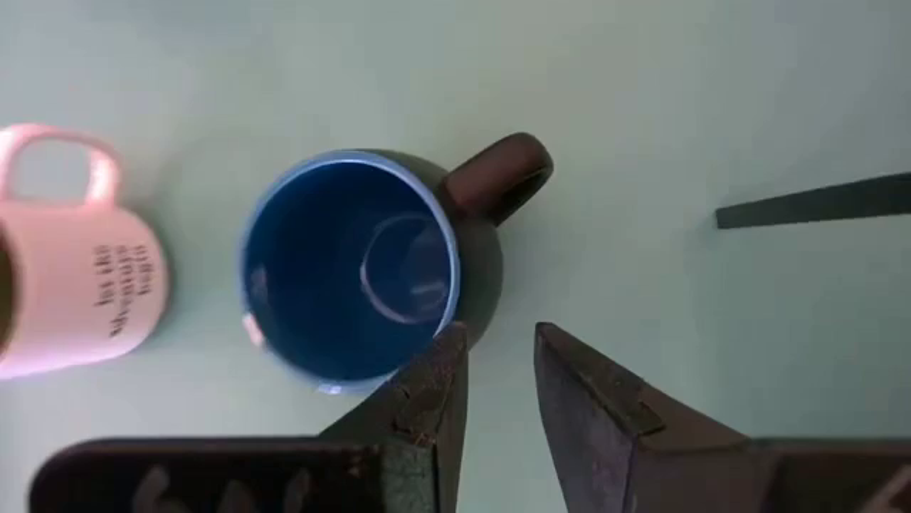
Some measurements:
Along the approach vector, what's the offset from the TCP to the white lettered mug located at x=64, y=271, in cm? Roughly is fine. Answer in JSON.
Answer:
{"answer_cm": 11}
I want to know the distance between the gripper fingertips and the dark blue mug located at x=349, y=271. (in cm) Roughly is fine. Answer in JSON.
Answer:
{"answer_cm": 13}
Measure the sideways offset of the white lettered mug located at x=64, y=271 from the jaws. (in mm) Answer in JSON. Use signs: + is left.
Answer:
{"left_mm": 204}
